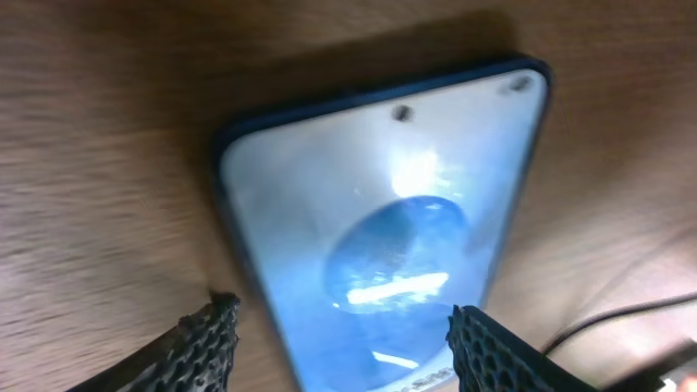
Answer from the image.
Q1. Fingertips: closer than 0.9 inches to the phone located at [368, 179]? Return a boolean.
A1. False

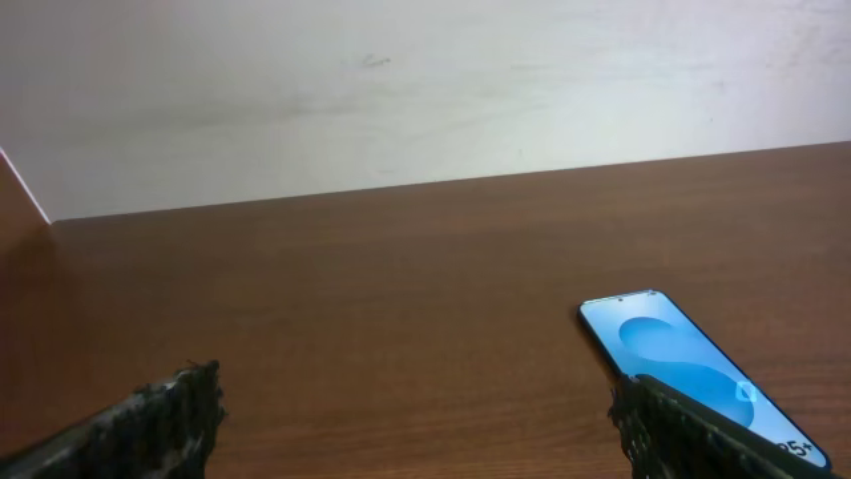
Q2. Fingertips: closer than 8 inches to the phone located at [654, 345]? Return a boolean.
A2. False

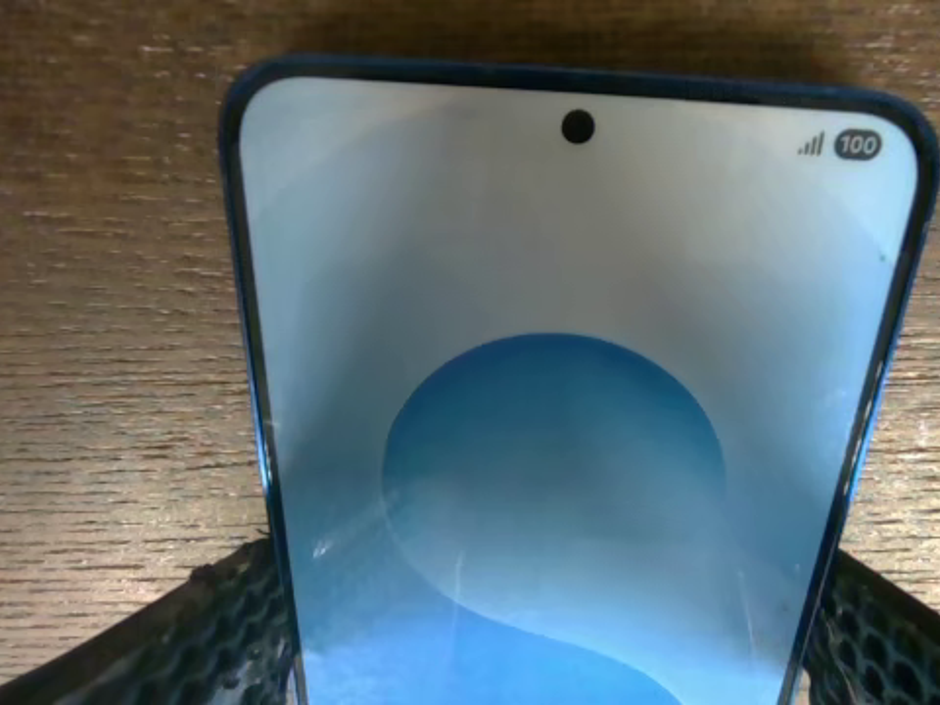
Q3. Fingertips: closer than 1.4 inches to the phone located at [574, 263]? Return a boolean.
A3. False

